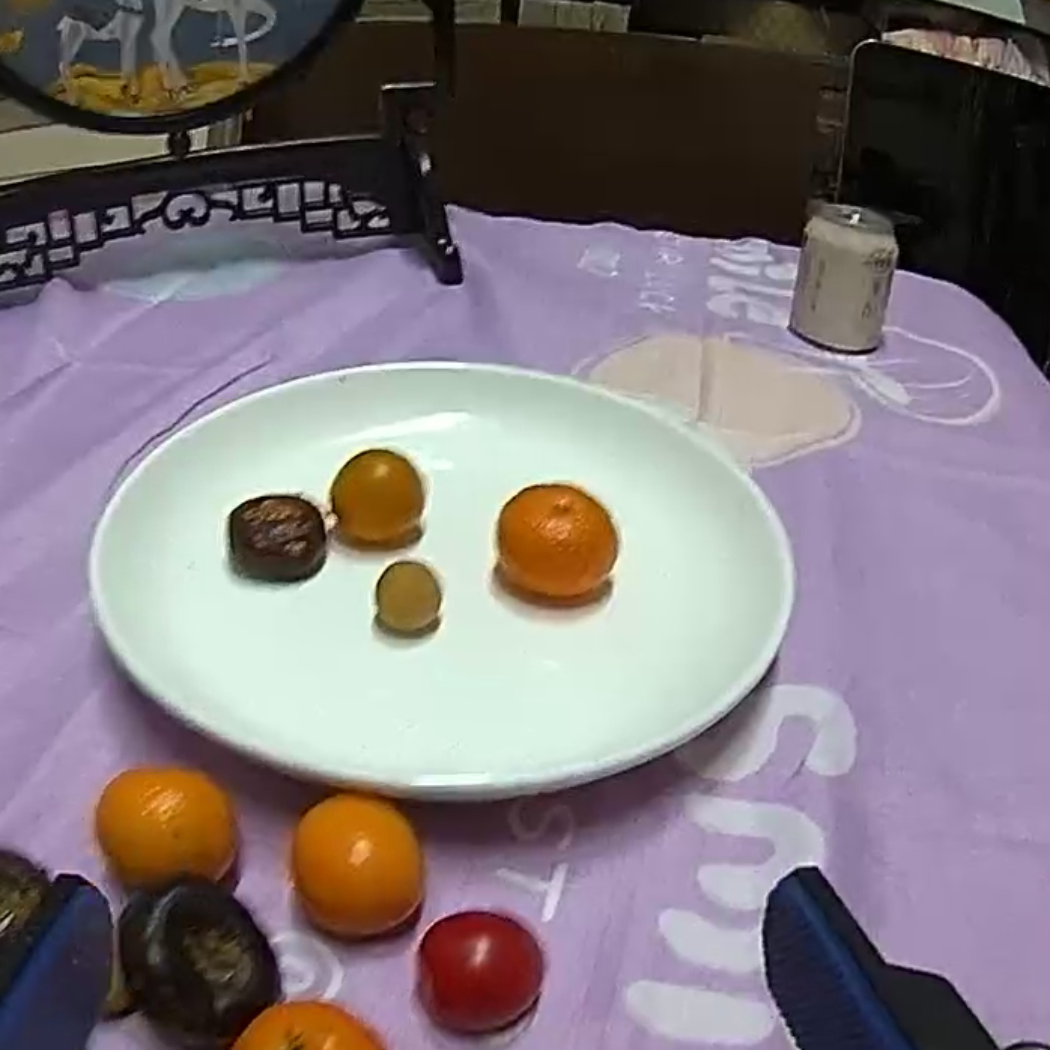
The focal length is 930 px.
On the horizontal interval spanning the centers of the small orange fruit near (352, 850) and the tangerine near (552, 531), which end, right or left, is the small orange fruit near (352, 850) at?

Left.

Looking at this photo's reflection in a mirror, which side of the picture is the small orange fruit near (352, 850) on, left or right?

Right.

